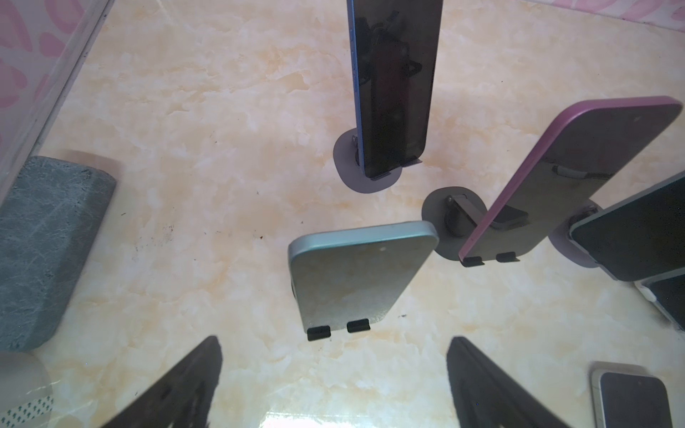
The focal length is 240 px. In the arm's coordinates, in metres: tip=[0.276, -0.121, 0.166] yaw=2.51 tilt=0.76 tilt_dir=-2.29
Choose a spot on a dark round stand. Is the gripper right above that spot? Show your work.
Dark round stand: pixel (353, 177)
Where the gripper would land: (320, 322)
Gap right in the picture: about 0.041 m
Gap up in the picture: about 0.144 m
Picture right, in the arm's axes = (cos(yaw), sin(yaw)) = (cos(2.51), sin(2.51)) = (-0.807, 0.590)
Picture up, in the arm's axes = (-sin(yaw), cos(yaw)) = (-0.590, -0.807)
Move = gap right * picture right + gap up * picture up = 0.041 * (-0.807, 0.590) + 0.144 * (-0.590, -0.807) = (-0.118, -0.092) m
New position = tip + move = (0.276, -0.121) + (-0.118, -0.092) = (0.158, -0.213) m
Distance to move = sqrt((-0.118)^2 + (-0.092)^2) = 0.150 m
Lined up (within 0.02 m)? 0.150 >= 0.02, so no
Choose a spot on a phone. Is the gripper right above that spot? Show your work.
Phone: pixel (393, 27)
Where the gripper would land: (320, 322)
Gap right in the picture: about 0.045 m
Gap up in the picture: about 0.181 m
Picture right, in the arm's axes = (cos(yaw), sin(yaw)) = (cos(2.51), sin(2.51)) = (-0.807, 0.590)
Picture up, in the arm's axes = (-sin(yaw), cos(yaw)) = (-0.590, -0.807)
Move = gap right * picture right + gap up * picture up = 0.045 * (-0.807, 0.590) + 0.181 * (-0.590, -0.807) = (-0.143, -0.120) m
New position = tip + move = (0.276, -0.121) + (-0.143, -0.120) = (0.133, -0.241) m
Distance to move = sqrt((-0.143)^2 + (-0.120)^2) = 0.187 m
Lined up (within 0.02 m)? 0.187 >= 0.02, so no
